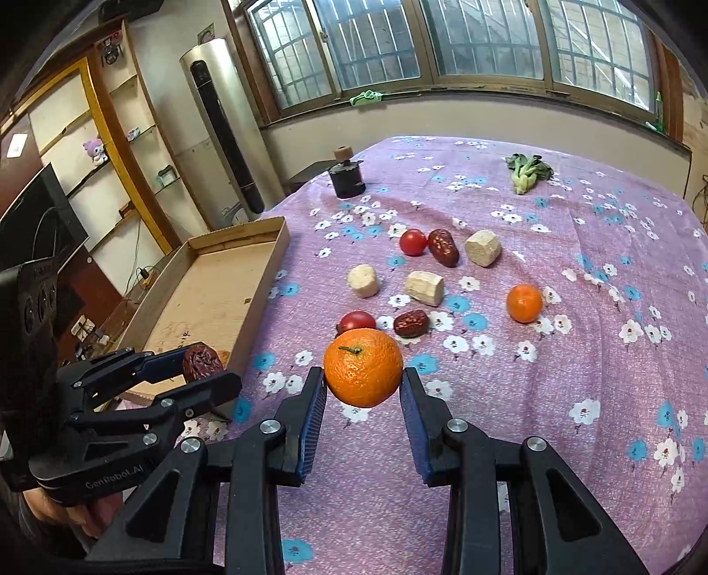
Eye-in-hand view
Judging by eye, pixel (313, 497) is 6.2 inches from the camera.
Seen from the camera, pixel (252, 248) lies at a depth of 16.2 inches.
Seen from the camera, pixel (545, 140) lies at a depth of 34.0 inches.
